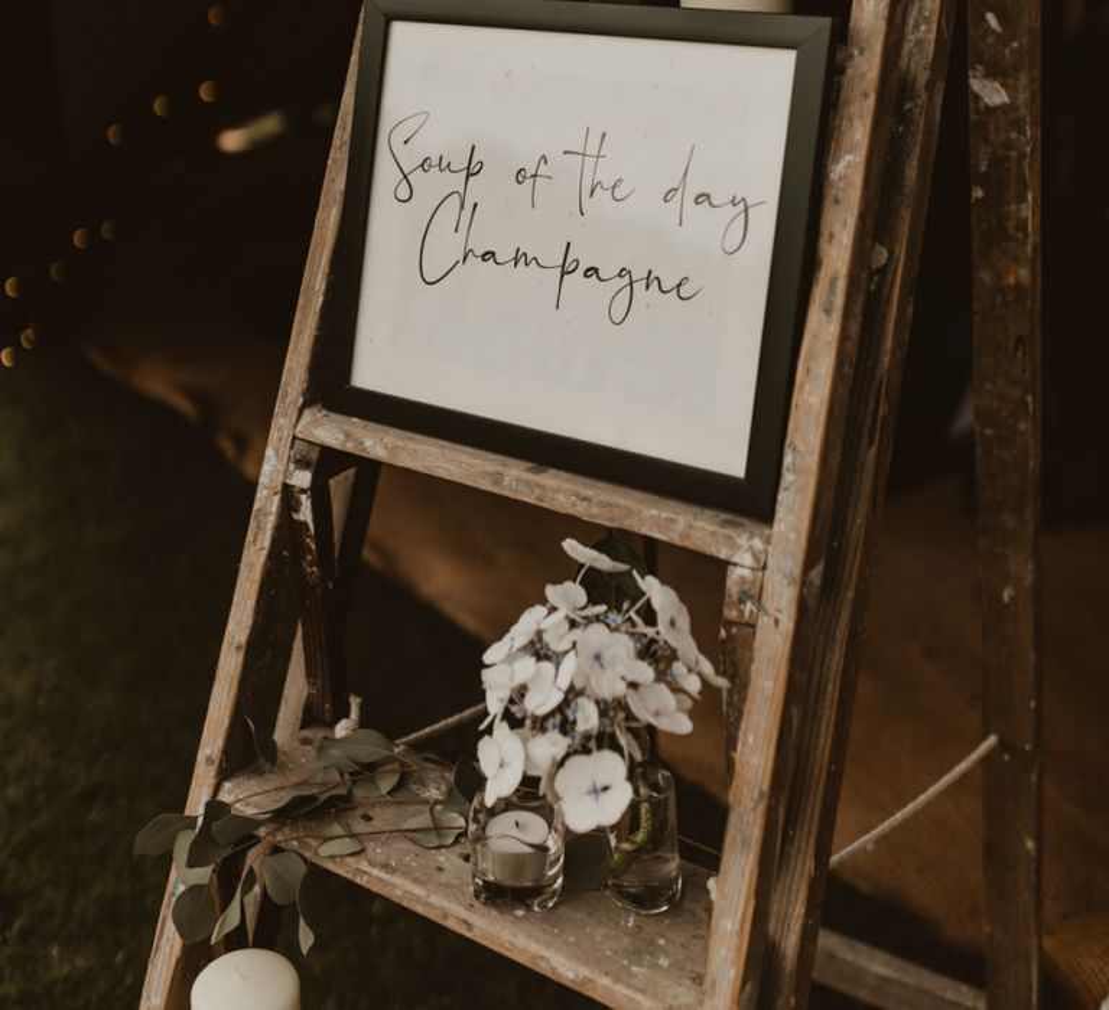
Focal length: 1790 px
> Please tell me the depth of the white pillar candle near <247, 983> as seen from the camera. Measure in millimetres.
1130 mm
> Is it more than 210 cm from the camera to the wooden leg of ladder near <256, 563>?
No
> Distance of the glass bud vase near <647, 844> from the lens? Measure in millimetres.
1100 mm
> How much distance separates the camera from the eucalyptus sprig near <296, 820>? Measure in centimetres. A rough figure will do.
114 cm
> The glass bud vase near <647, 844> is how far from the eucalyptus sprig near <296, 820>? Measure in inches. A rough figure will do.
9 in
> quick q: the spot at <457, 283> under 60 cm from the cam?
No
